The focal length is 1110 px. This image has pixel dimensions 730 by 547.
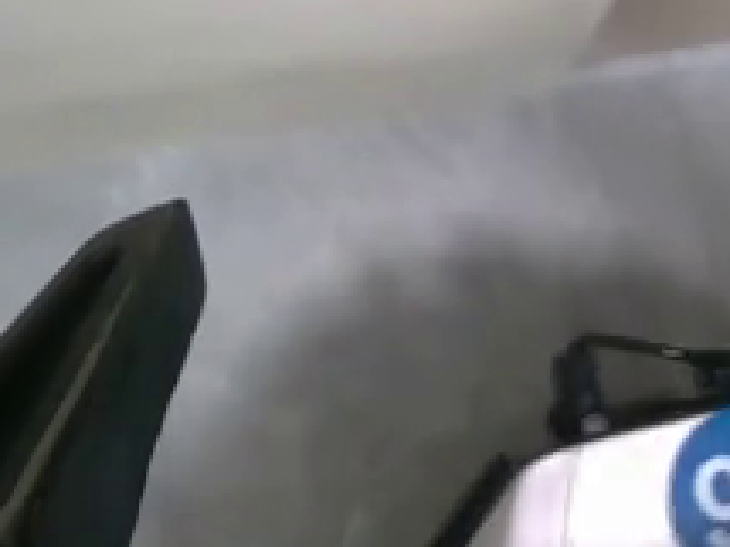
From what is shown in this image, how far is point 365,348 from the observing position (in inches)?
30.60

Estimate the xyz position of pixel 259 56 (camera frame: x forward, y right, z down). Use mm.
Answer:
(461, -41, -87)

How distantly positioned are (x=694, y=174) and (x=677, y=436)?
1.018 ft

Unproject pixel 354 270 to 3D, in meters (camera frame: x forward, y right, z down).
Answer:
(0.782, -0.005, -0.002)

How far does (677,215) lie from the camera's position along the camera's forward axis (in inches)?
31.56

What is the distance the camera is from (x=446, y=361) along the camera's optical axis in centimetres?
78.0

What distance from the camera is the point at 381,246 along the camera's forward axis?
30.88 inches

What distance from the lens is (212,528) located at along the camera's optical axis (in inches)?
29.97

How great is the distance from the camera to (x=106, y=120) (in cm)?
51.0

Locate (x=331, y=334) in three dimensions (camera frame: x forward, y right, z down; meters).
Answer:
(0.777, -0.021, 0.042)

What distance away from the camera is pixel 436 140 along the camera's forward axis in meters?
0.792

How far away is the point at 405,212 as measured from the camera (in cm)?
78.7

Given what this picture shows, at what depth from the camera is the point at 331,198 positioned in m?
0.784

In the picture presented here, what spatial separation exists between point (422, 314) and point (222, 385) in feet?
0.470

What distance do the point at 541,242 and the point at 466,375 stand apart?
109mm

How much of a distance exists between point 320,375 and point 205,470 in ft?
0.321
